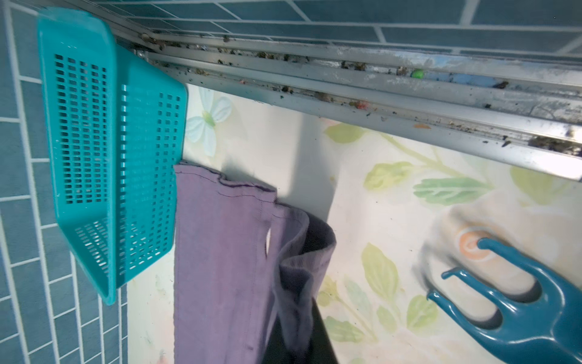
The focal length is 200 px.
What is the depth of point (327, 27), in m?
0.199
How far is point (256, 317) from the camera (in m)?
0.288
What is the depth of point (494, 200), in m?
0.152
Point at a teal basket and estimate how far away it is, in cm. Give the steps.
Pixel: (116, 105)
Edge pixels: (109, 30), (130, 279)
Size in the image = sqrt((130 - 109)^2 + (279 - 30)^2) = 250 px
Real size: about 31.3 cm
Distance = focal length * real size / size in the image = 200 * 31.3 / 250 = 25.0 cm
